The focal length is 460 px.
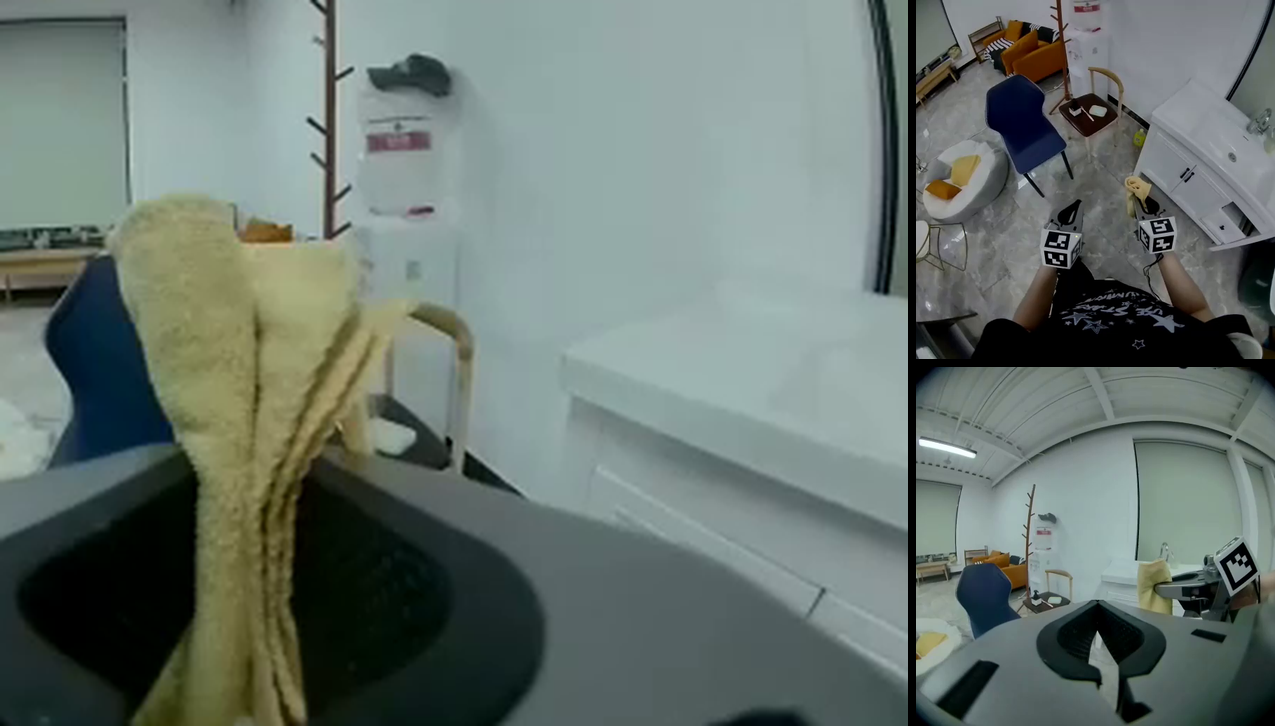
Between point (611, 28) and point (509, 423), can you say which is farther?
point (509, 423)

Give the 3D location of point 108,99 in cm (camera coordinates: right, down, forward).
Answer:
(-276.3, -210.9, 267.6)

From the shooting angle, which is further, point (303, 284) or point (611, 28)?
point (611, 28)

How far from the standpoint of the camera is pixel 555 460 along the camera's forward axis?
4.611 feet

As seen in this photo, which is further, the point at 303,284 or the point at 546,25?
the point at 546,25

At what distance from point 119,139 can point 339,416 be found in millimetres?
4262

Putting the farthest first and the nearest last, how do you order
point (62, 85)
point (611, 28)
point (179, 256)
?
point (62, 85)
point (611, 28)
point (179, 256)

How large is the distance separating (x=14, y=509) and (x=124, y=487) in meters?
0.02

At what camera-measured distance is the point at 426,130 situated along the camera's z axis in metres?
1.38

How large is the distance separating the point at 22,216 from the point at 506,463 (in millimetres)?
3970

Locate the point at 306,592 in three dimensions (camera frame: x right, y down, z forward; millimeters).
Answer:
(-30, 55, 107)

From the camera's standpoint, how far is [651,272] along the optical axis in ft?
3.51

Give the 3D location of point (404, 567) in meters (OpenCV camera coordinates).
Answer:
(-0.006, 0.034, 0.081)

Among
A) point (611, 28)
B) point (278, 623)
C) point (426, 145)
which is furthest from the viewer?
point (426, 145)

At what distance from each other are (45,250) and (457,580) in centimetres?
434.0

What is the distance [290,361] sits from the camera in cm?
9.6

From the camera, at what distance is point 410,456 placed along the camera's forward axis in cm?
106.0

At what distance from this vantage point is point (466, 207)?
58.28 inches

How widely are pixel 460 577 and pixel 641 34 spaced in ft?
3.84

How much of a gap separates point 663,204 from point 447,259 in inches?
27.86

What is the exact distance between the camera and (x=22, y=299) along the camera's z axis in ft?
8.89

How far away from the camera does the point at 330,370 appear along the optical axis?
10.1 centimetres

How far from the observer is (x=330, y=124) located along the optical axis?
129.2 cm
